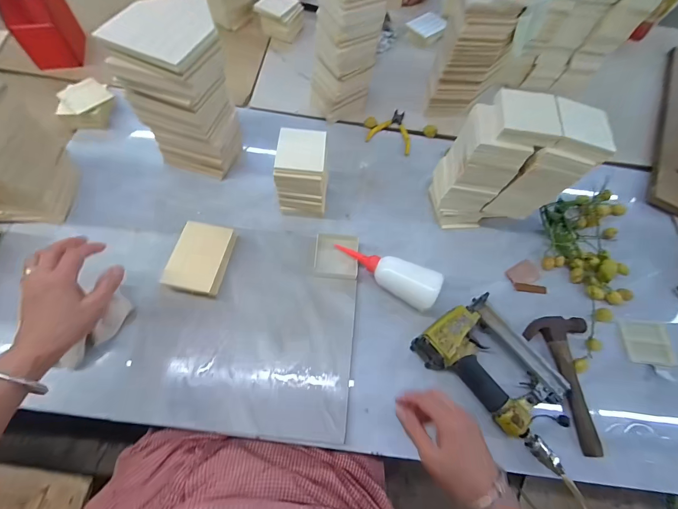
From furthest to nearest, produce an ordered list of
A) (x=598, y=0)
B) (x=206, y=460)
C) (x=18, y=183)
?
(x=598, y=0) > (x=18, y=183) > (x=206, y=460)

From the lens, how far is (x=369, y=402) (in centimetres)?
45.2

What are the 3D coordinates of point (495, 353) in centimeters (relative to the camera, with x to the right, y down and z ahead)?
(23.9, 15.0, 48.4)

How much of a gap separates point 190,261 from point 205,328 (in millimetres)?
102

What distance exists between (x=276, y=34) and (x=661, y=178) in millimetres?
910

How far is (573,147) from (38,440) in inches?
54.85

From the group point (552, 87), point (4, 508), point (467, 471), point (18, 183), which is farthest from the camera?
point (552, 87)

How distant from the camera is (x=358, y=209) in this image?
0.596 meters

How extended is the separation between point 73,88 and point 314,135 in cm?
50.1

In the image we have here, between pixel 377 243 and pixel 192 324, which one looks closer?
pixel 192 324

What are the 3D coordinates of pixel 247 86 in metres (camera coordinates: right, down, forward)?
(-0.208, -0.382, 0.721)

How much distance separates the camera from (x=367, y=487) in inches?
17.03

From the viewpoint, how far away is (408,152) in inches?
25.75

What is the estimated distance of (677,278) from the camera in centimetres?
56.9

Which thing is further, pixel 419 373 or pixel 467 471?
pixel 419 373

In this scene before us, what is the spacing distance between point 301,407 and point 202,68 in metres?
0.472

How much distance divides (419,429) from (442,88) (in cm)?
62.7

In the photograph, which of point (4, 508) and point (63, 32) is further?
point (63, 32)

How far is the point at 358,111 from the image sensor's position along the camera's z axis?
69.2 centimetres

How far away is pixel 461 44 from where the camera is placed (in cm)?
58.4

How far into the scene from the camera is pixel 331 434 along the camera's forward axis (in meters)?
0.421

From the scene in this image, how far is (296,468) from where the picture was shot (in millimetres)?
415

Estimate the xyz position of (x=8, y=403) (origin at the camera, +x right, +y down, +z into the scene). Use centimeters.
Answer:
(-29.7, 13.4, 28.6)
